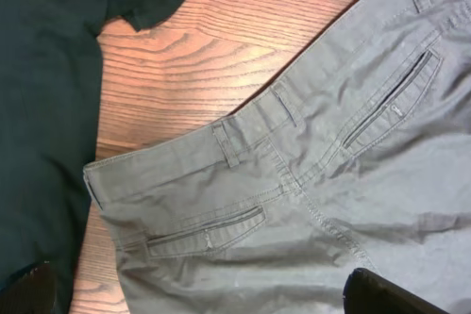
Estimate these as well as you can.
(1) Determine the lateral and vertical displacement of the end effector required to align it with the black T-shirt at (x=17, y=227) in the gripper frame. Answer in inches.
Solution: It's 8 in to the left and 5 in down.
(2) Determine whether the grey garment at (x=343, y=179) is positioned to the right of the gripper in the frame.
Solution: Yes.
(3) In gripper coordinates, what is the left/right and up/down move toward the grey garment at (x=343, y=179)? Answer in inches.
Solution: The sideways and vertical offset from the gripper's axis to the grey garment at (x=343, y=179) is 6 in to the right and 3 in down.
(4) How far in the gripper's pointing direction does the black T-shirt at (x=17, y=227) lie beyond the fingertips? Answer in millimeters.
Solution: About 186 mm, forward only.
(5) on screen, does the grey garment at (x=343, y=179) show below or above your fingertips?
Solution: In the frame, the grey garment at (x=343, y=179) is above the fingertips.
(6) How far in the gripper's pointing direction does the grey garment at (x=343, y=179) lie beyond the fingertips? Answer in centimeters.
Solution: 22 cm ahead.
